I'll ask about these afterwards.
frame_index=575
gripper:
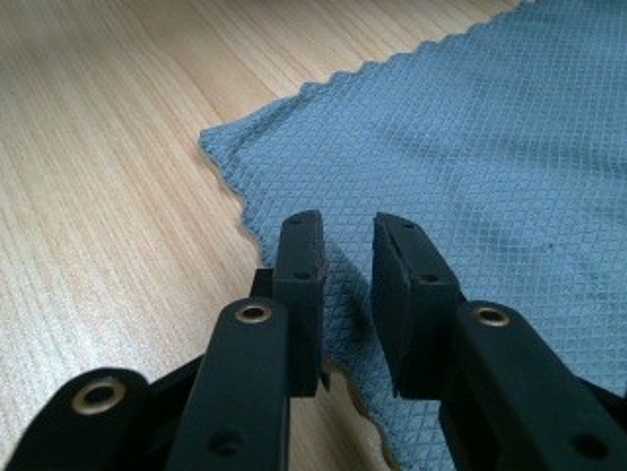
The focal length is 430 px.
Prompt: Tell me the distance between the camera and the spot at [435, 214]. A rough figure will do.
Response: around 0.13 metres

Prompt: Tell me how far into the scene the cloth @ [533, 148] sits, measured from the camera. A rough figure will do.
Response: around 0.14 metres

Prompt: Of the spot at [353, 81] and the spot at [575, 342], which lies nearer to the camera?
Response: the spot at [575, 342]

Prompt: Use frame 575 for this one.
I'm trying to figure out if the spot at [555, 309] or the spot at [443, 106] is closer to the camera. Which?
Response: the spot at [555, 309]

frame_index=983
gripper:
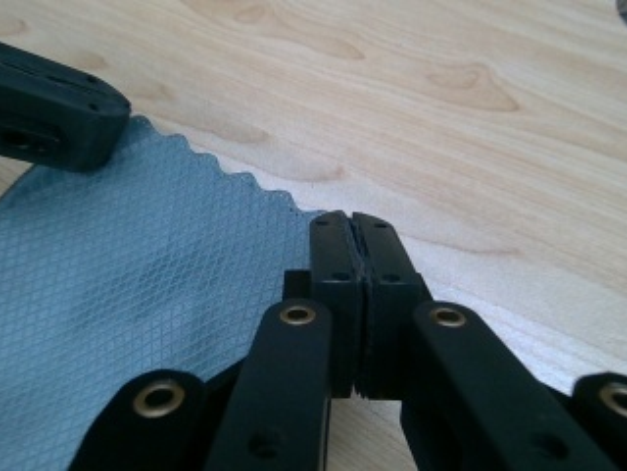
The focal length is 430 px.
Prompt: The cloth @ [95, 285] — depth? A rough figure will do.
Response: around 0.11 metres

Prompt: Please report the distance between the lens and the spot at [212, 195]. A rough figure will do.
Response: around 0.13 metres

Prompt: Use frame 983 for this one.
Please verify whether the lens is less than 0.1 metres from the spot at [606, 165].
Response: nope

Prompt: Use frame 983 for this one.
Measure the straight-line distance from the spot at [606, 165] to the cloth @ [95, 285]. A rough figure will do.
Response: around 0.18 metres

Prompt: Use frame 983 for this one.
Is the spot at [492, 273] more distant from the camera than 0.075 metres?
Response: yep

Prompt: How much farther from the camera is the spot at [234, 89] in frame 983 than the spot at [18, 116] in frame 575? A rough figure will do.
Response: 0.04 metres

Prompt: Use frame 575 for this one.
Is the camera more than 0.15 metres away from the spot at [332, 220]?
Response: nope

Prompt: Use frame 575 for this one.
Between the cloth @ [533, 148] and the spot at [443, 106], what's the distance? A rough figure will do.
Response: around 0.03 metres

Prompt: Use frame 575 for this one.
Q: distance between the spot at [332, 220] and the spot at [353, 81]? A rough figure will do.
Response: around 0.07 metres

